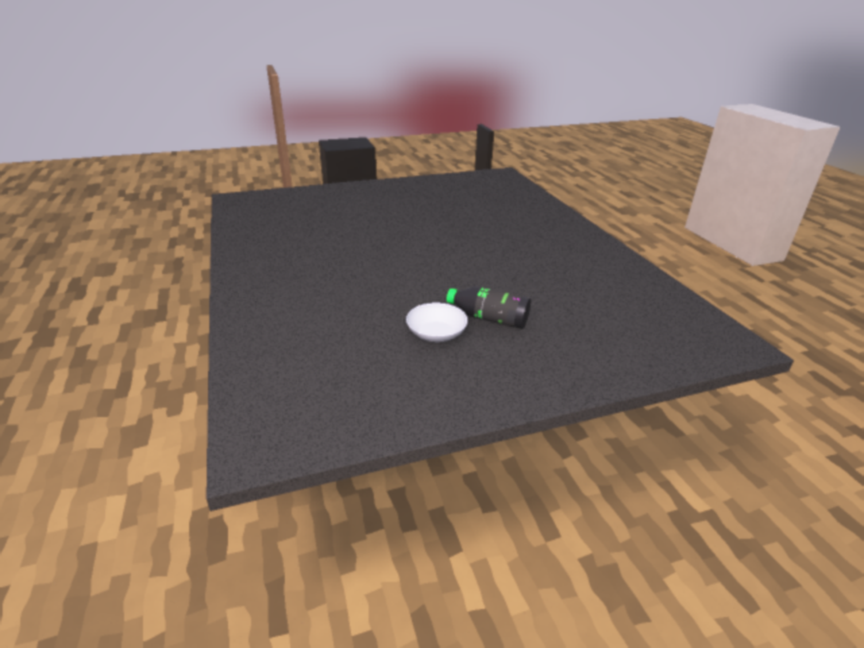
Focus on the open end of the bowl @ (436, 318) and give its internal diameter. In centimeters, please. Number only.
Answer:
11.3
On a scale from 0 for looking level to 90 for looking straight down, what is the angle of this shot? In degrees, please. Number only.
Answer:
33
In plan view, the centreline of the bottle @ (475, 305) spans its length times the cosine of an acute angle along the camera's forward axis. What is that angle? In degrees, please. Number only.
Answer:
67
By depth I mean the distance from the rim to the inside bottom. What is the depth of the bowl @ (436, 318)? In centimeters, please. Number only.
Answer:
2.8
